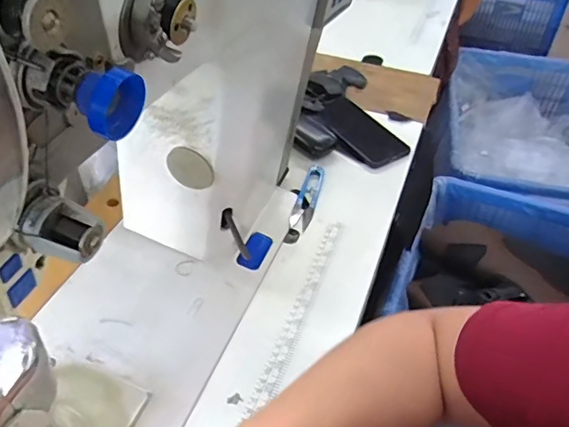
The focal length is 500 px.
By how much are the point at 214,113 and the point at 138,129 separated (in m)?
0.09

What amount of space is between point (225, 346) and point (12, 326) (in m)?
0.23

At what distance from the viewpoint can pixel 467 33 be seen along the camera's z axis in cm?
216.8

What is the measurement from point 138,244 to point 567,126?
1308 mm

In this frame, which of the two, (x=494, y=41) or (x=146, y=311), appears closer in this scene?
(x=146, y=311)

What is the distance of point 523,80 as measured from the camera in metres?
1.51

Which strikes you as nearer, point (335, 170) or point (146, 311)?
point (146, 311)

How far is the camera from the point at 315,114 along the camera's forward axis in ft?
2.48

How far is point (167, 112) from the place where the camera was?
424 mm

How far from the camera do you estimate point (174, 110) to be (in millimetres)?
418

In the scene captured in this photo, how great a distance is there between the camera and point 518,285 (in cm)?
83.3

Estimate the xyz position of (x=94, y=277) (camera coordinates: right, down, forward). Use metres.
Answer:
(-0.194, 0.065, 0.520)

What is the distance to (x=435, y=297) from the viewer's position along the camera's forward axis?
0.84m

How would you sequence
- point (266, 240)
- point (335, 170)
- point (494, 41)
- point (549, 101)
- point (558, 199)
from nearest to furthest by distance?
point (266, 240)
point (335, 170)
point (558, 199)
point (549, 101)
point (494, 41)

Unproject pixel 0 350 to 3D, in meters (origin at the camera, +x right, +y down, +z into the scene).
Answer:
(-0.158, 0.076, 0.287)

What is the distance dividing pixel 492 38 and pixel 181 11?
2.35 m

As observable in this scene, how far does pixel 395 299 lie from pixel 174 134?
461mm

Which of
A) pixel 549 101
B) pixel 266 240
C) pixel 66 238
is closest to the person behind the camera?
pixel 66 238

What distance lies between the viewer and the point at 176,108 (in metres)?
0.42

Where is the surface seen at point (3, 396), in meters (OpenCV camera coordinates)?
(-0.150, 0.098, 0.276)

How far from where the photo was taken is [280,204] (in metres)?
0.63

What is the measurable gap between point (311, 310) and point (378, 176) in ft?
0.77

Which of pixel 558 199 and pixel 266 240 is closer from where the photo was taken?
pixel 266 240
